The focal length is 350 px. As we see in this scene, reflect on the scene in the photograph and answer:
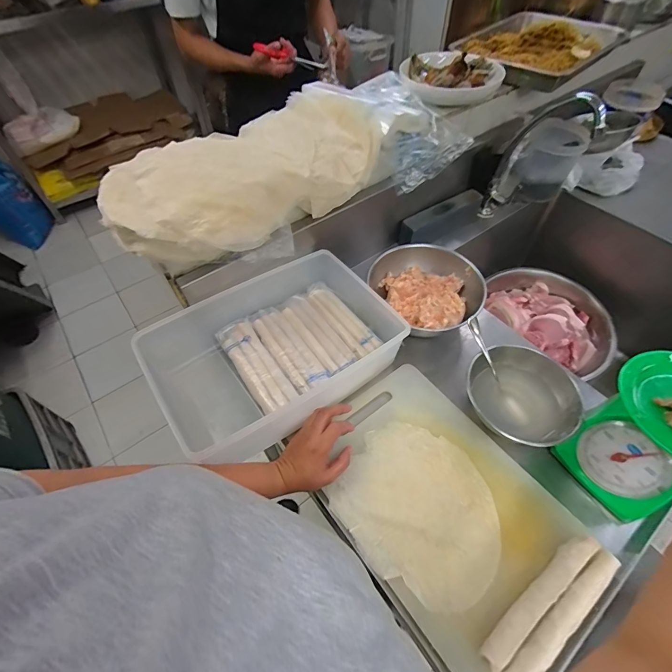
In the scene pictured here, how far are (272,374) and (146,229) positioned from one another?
28.9 cm

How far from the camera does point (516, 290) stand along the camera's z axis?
1101mm

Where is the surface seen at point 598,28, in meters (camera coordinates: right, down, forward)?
(0.681, -0.798, 0.924)

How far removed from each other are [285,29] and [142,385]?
1595 millimetres

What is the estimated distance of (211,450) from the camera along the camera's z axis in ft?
1.442

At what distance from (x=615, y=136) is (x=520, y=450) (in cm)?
90.3

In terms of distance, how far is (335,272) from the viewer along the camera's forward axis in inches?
28.16

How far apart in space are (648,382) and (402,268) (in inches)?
17.72

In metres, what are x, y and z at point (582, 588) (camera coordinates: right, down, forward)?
(0.305, 0.312, 0.433)

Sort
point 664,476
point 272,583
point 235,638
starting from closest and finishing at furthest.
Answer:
1. point 235,638
2. point 272,583
3. point 664,476

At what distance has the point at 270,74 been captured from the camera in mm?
1130

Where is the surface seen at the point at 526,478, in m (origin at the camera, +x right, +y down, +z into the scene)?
(0.286, 0.215, 0.529)

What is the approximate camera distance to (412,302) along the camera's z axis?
68.5 cm

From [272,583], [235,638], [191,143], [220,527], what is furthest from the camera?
[191,143]

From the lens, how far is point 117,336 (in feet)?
6.057

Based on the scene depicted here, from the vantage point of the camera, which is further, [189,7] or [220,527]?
[189,7]

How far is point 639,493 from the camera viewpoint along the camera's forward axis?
489 millimetres

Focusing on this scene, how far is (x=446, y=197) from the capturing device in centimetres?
86.5

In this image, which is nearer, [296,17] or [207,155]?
[207,155]

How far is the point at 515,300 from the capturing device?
1.017m

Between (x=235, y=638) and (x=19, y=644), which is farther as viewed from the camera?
(x=235, y=638)

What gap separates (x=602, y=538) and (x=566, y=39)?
3.554ft

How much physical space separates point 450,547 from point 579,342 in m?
0.752
